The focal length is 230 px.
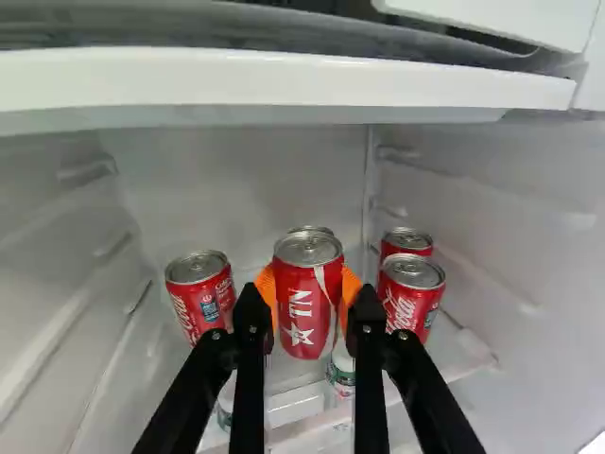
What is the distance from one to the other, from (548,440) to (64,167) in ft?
1.68

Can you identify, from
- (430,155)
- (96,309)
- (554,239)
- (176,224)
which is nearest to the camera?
(554,239)

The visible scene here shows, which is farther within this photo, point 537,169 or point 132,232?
point 132,232

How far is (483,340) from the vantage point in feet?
0.79

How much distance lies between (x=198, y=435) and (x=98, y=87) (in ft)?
0.44

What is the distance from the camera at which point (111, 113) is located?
76 mm

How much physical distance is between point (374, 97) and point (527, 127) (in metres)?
0.17

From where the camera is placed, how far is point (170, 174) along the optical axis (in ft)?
1.02

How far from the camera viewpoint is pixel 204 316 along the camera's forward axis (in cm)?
20.6

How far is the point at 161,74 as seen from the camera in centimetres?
6.8

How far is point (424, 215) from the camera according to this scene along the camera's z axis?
0.29m

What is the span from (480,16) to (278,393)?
46.4cm

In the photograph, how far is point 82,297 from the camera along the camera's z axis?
0.21 m

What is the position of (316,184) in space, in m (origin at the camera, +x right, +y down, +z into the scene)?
(0.006, -0.089, 0.378)

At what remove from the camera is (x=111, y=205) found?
10.62 inches

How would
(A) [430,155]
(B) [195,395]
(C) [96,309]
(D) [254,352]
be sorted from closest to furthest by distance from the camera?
(B) [195,395] → (D) [254,352] → (C) [96,309] → (A) [430,155]

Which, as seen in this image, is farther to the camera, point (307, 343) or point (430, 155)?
point (430, 155)

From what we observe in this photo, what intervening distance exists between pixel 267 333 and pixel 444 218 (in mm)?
243

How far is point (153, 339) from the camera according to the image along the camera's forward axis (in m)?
0.33

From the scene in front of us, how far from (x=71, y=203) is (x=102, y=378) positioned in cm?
17.3

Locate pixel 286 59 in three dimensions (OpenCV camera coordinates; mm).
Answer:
(-9, -61, 75)

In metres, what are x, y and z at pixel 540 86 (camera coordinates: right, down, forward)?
(0.114, -0.077, 0.108)

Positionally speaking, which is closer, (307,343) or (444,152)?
(307,343)
